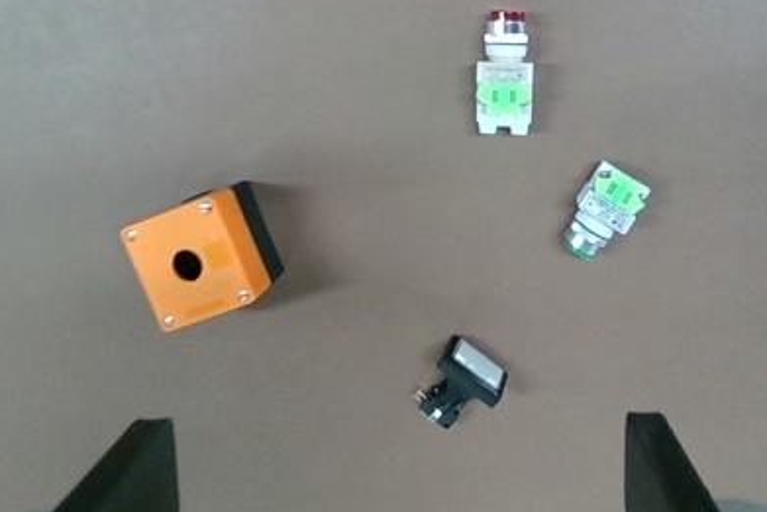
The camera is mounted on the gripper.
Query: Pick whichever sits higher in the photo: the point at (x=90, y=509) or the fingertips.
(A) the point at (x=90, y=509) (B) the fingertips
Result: (B)
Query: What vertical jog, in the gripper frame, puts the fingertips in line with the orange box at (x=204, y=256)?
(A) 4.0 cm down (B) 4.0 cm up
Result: (A)
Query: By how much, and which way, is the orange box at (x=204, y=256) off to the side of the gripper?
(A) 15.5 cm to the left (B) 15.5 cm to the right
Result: (A)
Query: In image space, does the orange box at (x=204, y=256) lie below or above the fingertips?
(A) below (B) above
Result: (B)
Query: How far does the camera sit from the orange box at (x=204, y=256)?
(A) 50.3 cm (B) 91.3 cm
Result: (A)
